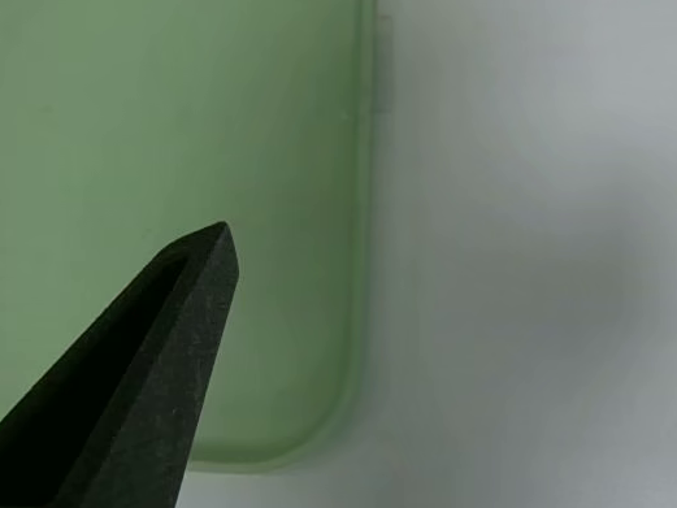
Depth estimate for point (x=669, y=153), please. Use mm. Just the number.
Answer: 235
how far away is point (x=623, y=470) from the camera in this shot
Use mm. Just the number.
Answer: 228
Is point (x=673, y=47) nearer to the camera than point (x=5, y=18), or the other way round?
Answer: point (x=673, y=47)
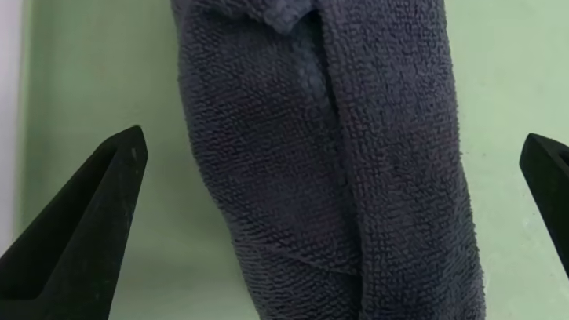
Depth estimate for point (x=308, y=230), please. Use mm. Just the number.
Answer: 113
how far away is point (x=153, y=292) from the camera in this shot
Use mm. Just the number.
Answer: 159
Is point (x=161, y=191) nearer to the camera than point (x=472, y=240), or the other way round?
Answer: point (x=472, y=240)
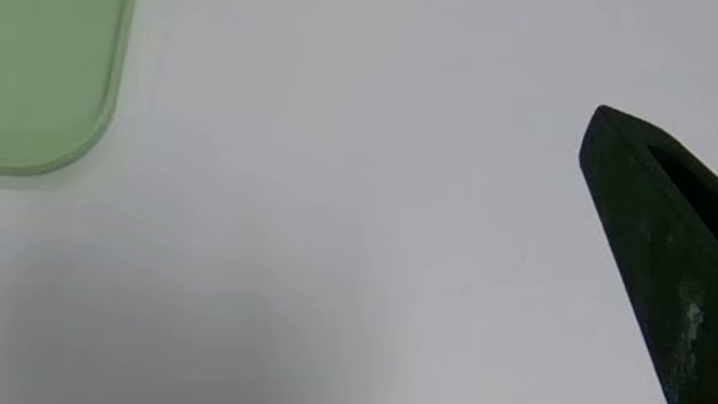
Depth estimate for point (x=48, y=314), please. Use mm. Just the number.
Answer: 296
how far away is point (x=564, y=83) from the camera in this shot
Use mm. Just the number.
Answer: 346
